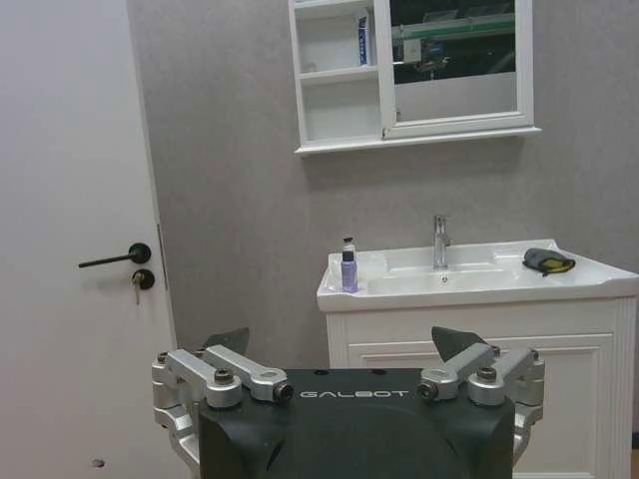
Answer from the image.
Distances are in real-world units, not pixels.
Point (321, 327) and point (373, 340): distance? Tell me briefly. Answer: They're about 0.51 meters apart.
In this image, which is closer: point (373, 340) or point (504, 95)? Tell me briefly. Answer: That's point (373, 340).
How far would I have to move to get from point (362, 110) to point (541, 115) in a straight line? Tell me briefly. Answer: It's about 0.60 meters.
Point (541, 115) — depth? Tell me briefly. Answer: Around 1.31 meters.
